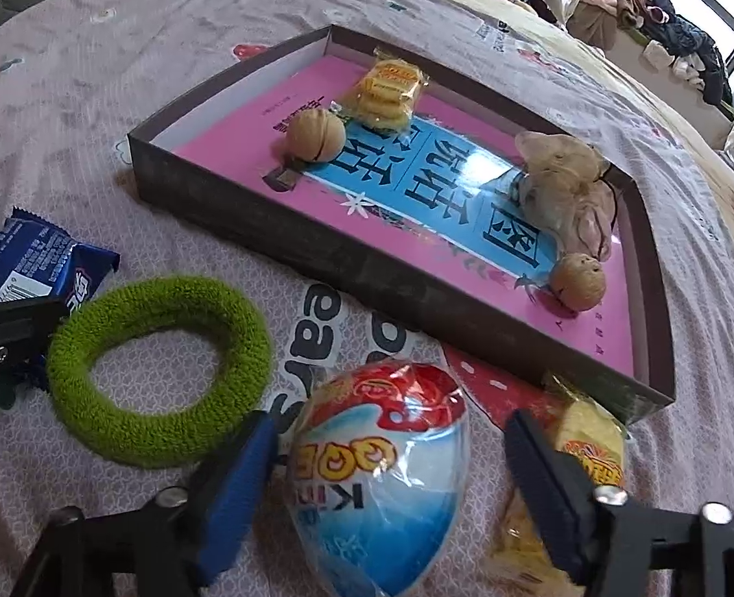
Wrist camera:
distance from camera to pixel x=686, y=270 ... 11.3 inches
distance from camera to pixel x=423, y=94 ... 11.9 inches
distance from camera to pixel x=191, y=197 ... 6.6 inches
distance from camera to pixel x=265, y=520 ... 4.3 inches
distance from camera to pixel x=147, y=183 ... 6.7 inches
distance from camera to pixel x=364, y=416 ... 3.5 inches
